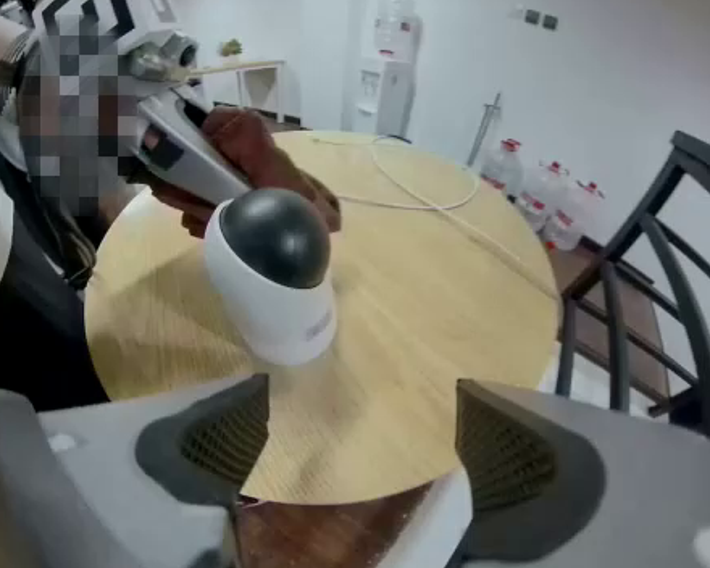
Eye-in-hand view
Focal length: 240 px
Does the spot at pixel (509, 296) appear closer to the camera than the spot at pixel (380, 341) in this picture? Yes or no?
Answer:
No.
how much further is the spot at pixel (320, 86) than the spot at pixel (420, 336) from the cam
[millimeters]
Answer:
1515 millimeters.
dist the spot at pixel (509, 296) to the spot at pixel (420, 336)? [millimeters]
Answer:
100 millimeters.
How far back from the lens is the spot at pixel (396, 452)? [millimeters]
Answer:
126 millimeters.
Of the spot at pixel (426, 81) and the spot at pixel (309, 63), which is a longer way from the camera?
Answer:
The spot at pixel (309, 63).
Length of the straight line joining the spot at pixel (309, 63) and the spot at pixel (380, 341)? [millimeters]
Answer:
2432 millimeters.
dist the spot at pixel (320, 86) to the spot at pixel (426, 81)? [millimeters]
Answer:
906 millimeters.
